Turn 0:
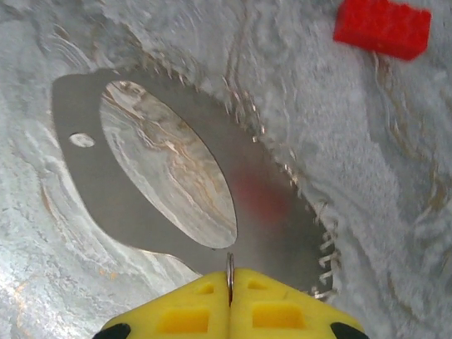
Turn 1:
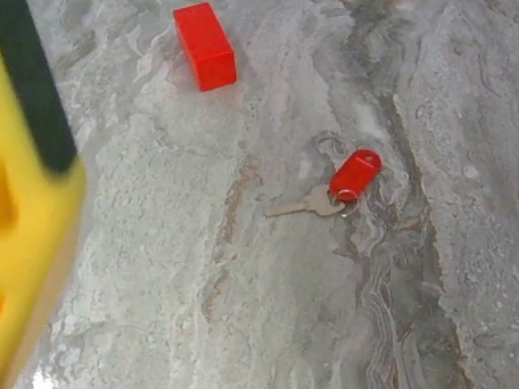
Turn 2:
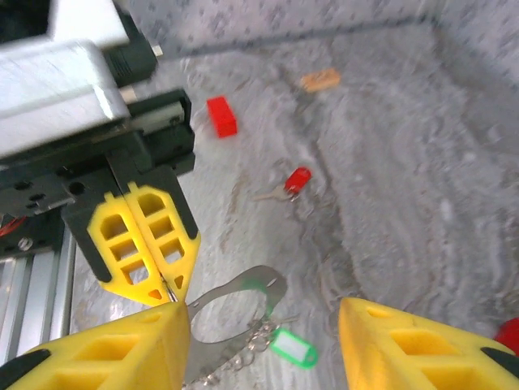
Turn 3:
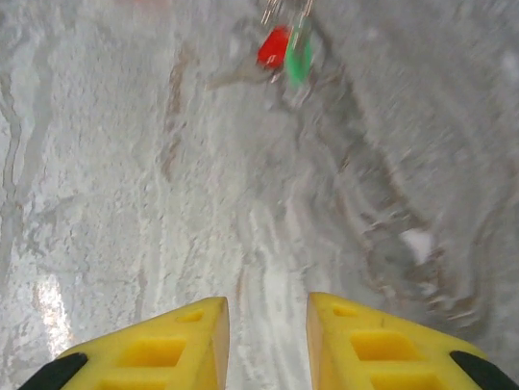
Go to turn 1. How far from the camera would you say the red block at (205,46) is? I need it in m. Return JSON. {"result_m": 0.376}
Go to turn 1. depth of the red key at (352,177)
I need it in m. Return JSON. {"result_m": 0.349}
